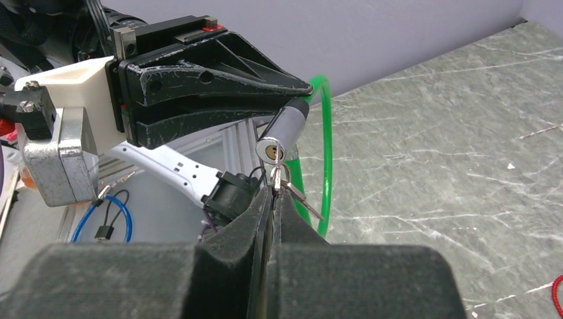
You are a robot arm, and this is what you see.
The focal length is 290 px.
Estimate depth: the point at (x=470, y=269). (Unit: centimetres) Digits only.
43.1
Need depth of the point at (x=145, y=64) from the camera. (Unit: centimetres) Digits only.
16.4
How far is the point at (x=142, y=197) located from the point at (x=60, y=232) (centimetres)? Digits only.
25.4
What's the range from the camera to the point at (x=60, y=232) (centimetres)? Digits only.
75.6
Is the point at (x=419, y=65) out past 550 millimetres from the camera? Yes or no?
yes
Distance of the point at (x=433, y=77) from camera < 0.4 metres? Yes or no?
no
